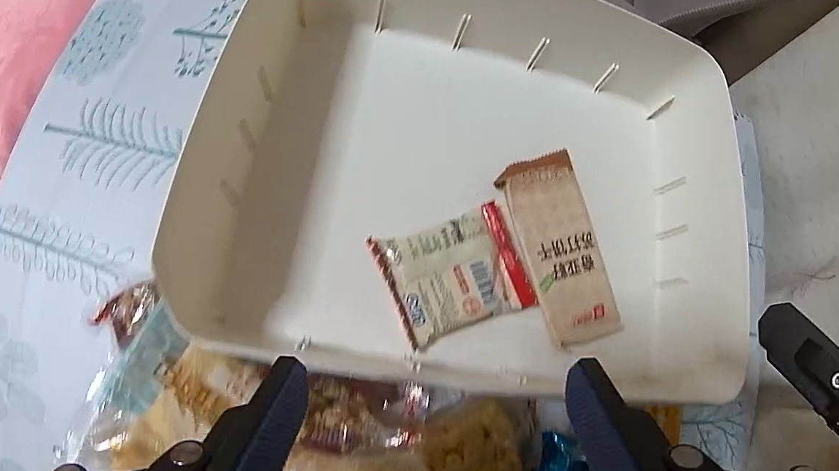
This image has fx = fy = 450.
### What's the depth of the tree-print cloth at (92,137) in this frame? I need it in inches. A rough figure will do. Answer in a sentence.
In camera coordinates, the tree-print cloth at (92,137) has a depth of 10 in.

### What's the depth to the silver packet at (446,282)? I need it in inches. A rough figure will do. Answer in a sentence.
Looking through the camera, the silver packet at (446,282) is about 11 in away.

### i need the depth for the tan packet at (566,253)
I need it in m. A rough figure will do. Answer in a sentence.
From the lens, the tan packet at (566,253) is about 0.29 m away.

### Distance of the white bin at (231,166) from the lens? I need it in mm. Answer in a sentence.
From the viewpoint of this photo, the white bin at (231,166) is 237 mm away.

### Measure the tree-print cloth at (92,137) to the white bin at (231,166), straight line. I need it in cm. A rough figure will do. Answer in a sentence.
The 3D distance between the tree-print cloth at (92,137) and the white bin at (231,166) comes to 14 cm.

